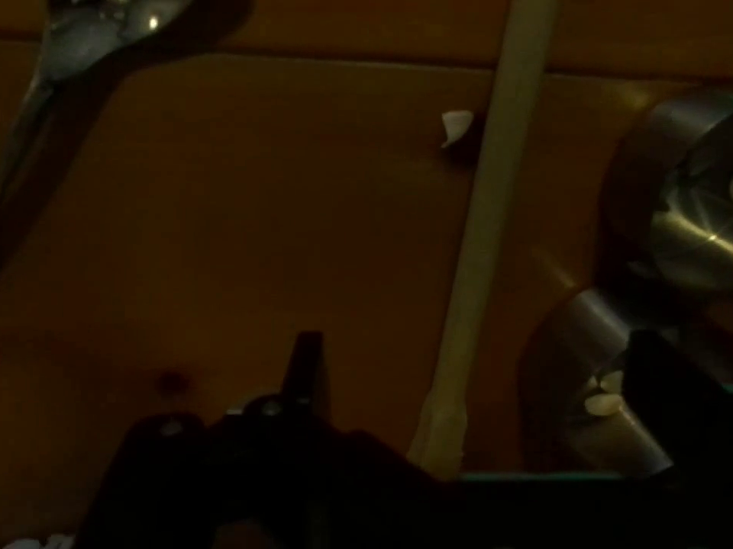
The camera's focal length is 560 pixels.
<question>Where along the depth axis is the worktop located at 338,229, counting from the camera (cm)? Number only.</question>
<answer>17.2</answer>
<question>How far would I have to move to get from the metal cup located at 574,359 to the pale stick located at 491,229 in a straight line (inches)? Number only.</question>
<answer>2.2</answer>
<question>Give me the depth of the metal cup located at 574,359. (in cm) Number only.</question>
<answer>19.1</answer>
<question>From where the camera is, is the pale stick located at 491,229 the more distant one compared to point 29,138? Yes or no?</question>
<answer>yes</answer>
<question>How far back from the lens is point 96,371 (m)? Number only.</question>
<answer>0.176</answer>
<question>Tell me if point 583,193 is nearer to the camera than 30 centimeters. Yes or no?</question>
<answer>yes</answer>
